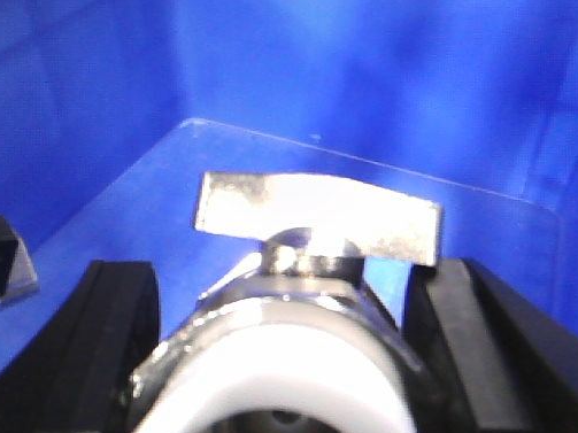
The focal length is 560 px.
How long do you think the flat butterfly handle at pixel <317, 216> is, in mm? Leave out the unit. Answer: 47
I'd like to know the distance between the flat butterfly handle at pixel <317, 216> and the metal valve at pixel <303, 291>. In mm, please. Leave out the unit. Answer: 17
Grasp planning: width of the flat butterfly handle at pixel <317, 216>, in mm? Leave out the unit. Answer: 15
